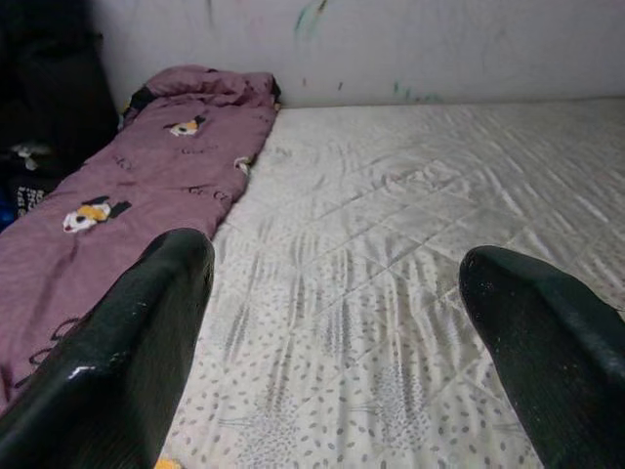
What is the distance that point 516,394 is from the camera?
0.261ft

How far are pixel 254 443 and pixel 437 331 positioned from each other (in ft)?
0.869

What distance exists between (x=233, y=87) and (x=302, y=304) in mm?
891

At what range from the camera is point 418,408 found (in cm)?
43.7

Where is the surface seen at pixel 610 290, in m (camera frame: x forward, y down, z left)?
(0.568, 0.082, -0.426)

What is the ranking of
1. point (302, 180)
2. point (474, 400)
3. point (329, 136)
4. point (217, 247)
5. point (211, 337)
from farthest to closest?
point (329, 136)
point (302, 180)
point (217, 247)
point (211, 337)
point (474, 400)

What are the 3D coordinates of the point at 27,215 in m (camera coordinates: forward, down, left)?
(0.803, -0.036, 0.581)

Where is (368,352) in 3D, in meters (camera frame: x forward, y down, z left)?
(0.503, 0.151, -0.068)

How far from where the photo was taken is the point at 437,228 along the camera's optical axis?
718 millimetres

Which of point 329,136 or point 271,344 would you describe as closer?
point 271,344

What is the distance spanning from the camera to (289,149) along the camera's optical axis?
1.048 metres

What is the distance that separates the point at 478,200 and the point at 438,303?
31.5cm

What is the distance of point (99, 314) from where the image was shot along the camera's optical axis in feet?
0.211

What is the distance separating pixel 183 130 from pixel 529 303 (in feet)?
3.789

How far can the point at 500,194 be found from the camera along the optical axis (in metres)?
0.807

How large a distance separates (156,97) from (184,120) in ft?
0.648

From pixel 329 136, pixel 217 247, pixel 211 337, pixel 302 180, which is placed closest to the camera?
pixel 211 337

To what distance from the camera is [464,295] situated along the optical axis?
102 mm

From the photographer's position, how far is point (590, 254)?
63.9cm

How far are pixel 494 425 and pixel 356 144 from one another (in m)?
0.774

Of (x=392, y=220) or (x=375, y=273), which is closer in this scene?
(x=375, y=273)

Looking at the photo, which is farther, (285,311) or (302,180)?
(302,180)

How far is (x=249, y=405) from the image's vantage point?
17.78 inches
